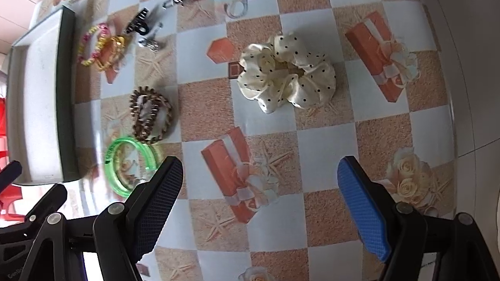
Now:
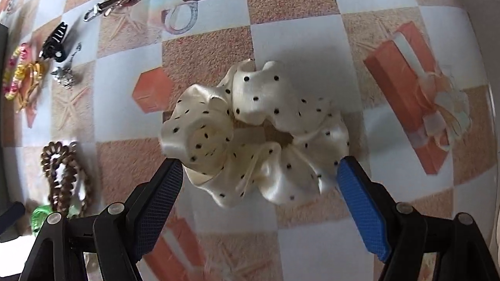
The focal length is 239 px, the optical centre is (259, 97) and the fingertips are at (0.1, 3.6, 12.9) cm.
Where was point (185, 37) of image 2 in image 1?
[241, 20]
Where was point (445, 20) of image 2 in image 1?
[402, 9]
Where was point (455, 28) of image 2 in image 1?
[410, 14]
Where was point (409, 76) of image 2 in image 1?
[373, 42]
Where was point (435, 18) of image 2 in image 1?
[394, 8]
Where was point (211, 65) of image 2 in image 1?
[257, 36]
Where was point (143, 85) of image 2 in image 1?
[214, 48]
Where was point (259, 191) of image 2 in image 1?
[286, 101]
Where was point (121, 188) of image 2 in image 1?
[195, 112]
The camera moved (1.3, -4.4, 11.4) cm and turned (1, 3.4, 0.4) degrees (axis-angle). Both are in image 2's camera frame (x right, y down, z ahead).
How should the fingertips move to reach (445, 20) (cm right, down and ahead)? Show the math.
Same point in image 1: (402, 9)
Lens distortion: too large to triangulate
Estimated depth ≈ 13.7 cm
Right of the camera ≈ 14.5 cm
Down from the camera ≈ -6.1 cm
From the fingertips = (right, down, depth) - fingertips = (14.5, -6.1, 13.7) - (0.1, 3.6, 12.9) = (14.4, -9.7, 0.8) cm
Is that point where the fingertips would close? no
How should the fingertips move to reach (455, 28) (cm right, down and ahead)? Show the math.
Same point in image 1: (410, 14)
Lens distortion: too large to triangulate
Estimated depth ≈ 13.5 cm
Right of the camera ≈ 15.5 cm
Down from the camera ≈ -5.5 cm
From the fingertips = (right, down, depth) - fingertips = (15.5, -5.5, 13.5) - (0.1, 3.6, 12.9) = (15.4, -9.1, 0.6) cm
Is that point where the fingertips would close? no
